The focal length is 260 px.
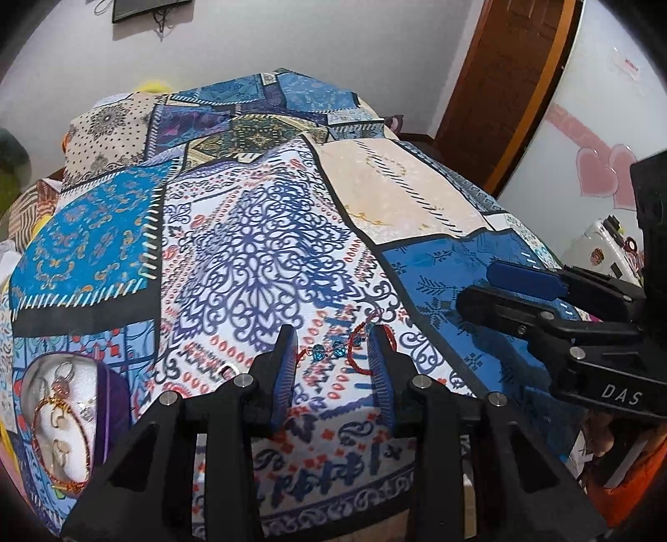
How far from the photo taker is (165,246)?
186 millimetres

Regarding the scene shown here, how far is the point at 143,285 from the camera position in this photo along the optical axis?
162mm

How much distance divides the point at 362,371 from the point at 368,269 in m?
0.06

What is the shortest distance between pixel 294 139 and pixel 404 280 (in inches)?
7.84

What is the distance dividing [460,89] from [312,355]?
87.07 inches

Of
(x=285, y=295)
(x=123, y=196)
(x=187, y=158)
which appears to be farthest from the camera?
(x=187, y=158)

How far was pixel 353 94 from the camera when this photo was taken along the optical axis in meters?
0.60

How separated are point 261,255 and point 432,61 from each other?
2092 millimetres

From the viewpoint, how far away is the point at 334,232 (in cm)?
18.0

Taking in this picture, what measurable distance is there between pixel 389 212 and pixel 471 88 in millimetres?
1991

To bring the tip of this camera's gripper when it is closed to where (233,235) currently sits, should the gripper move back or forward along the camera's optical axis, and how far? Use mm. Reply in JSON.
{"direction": "forward", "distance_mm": 22}

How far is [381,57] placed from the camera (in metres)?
1.22

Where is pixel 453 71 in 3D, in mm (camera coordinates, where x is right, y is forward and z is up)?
(959, 1435, 1594)

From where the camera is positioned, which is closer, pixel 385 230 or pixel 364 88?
pixel 385 230

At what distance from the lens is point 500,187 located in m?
1.01

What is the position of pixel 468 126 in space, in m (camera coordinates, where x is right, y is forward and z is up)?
(1.014, 1.528, 1.078)

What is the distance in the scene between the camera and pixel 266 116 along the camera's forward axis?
397mm

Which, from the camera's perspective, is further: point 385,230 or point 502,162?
point 502,162

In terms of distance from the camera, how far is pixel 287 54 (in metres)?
1.01

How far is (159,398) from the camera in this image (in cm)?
6.1

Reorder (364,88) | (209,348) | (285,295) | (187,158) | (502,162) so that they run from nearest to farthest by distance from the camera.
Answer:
(209,348)
(285,295)
(187,158)
(502,162)
(364,88)

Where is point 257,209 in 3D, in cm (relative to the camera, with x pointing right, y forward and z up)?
(-5.3, 16.7, 4.1)

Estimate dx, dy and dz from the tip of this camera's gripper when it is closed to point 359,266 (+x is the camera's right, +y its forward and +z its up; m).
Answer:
(0.015, 0.025, 0.036)

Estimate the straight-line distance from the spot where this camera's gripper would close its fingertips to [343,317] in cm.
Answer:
1.1

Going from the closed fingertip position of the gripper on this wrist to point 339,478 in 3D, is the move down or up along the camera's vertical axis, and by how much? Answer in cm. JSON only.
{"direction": "down", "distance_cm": 4.6}

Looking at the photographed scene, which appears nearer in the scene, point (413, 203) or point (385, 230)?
point (385, 230)

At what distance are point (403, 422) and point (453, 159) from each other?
2161 mm
